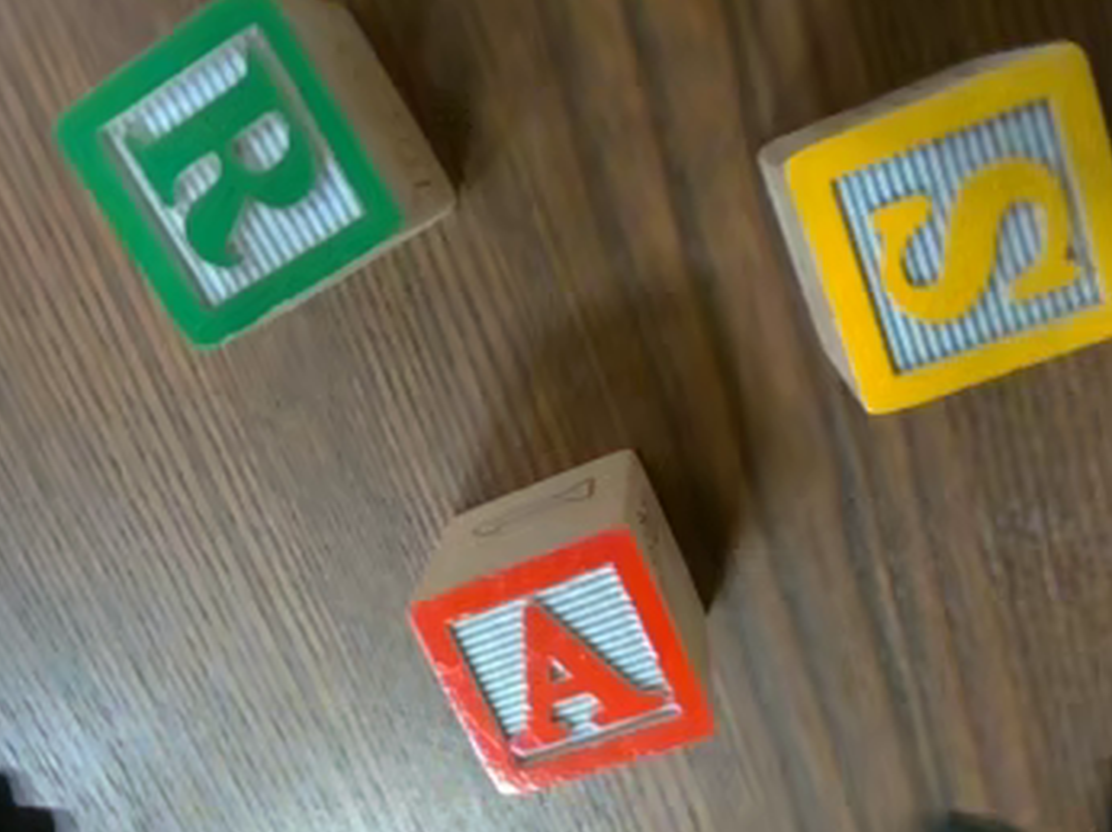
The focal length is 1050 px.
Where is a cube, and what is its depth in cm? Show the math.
Location: (943, 191)
Endpoints: (913, 87), (1012, 372)
Apparent size = sqrt((1012 - 913)**2 + (372 - 87)**2) = 302 px
Physical size ~ 3.2 cm
Depth = focal length * physical size / apparent size = 1050 * 3.2 / 302 = 11.1 cm
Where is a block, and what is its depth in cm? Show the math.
Location: (245, 149)
Endpoints: (177, 33), (326, 285)
Apparent size = sqrt((326 - 177)**2 + (285 - 33)**2) = 293 px
Physical size ~ 3.1 cm
Depth = focal length * physical size / apparent size = 1050 * 3.1 / 293 = 11.1 cm
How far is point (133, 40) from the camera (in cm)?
14.1
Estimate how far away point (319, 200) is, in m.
0.114
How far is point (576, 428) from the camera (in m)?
0.151
